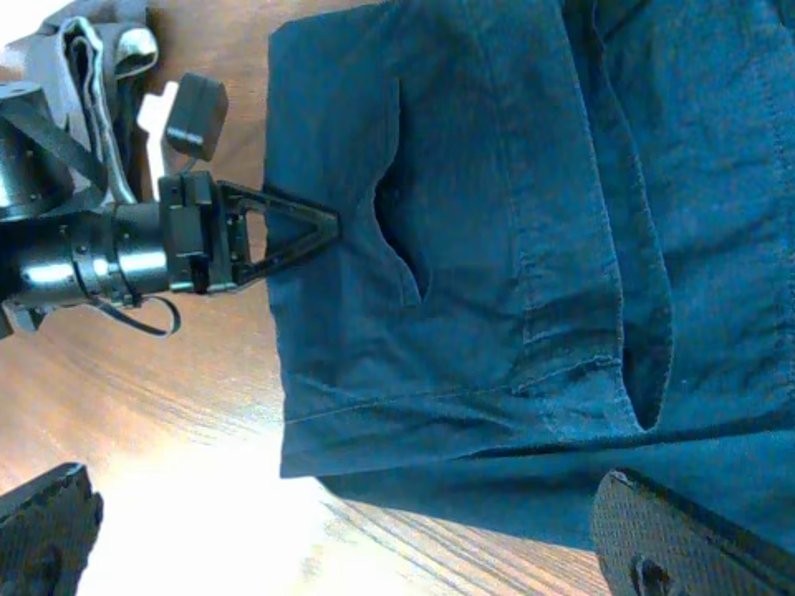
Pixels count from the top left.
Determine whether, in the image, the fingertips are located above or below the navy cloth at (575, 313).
The fingertips appear below the navy cloth at (575, 313) in the image.
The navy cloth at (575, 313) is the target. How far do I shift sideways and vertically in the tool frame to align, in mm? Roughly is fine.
To center the navy cloth at (575, 313) on the tool axis, the gripper moves 111 mm right and 45 mm down.
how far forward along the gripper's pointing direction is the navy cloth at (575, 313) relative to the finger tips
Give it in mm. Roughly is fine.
In the gripper's forward direction, the gap from the tips to the navy cloth at (575, 313) measures 163 mm.
